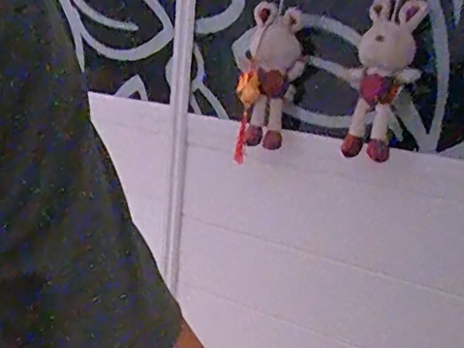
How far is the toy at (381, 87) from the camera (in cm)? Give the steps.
Opposite edges: (411, 0), (350, 157)
Actual span ≈ 22.2 cm
Apparent span = √((411 - 350)² + (157 - 0)²) = 168 px
Focal length ≈ 570 px
Depth = focal length · actual span / apparent span = 570 · 22.2 / 168 = 75.3 cm
